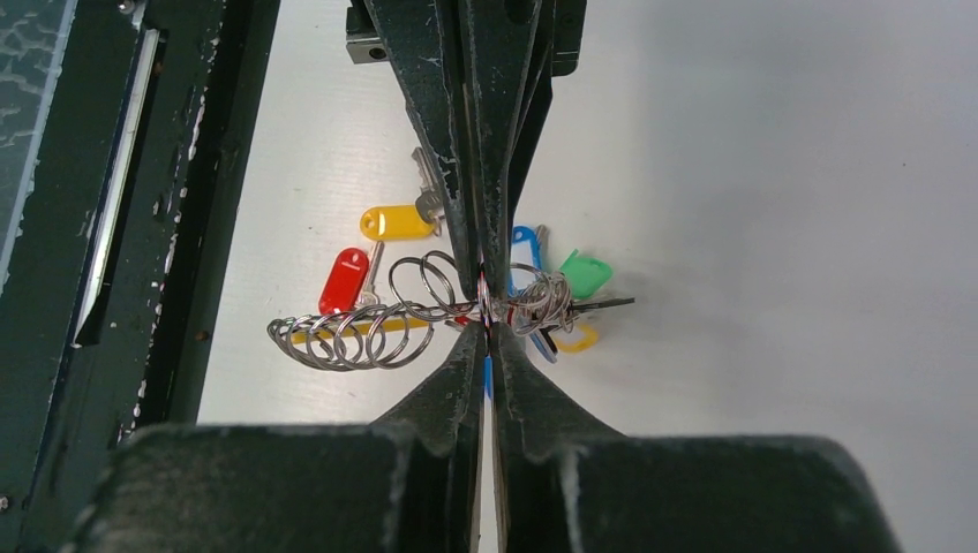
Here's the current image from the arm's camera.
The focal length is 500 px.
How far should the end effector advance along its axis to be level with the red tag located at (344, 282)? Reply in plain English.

4.5 inches or so.

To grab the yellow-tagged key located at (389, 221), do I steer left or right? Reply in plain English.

That's left.

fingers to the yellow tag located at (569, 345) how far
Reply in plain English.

The yellow tag located at (569, 345) is 6.0 inches away.

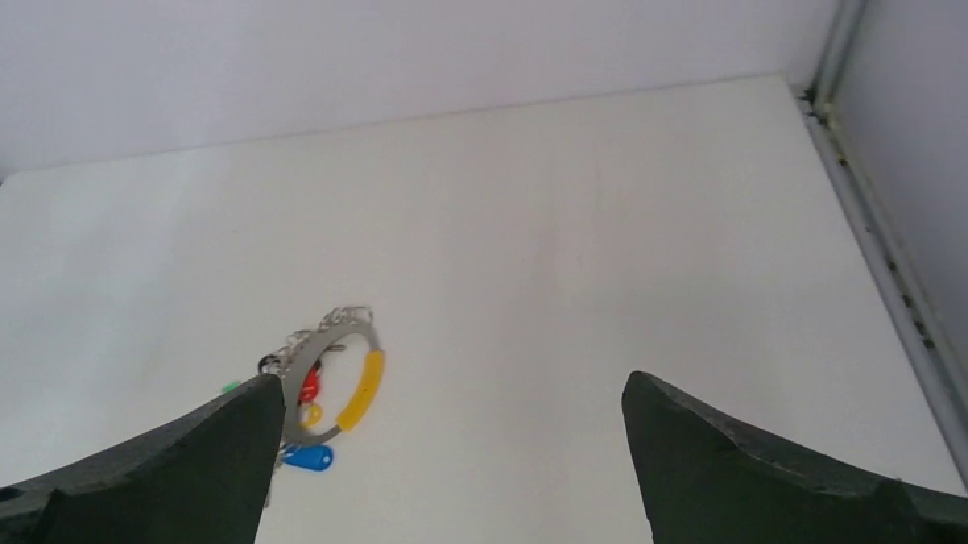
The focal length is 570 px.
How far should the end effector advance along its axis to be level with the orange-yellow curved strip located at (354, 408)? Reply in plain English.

6.8 inches or so.

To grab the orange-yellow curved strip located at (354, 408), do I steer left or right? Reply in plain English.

That's left.

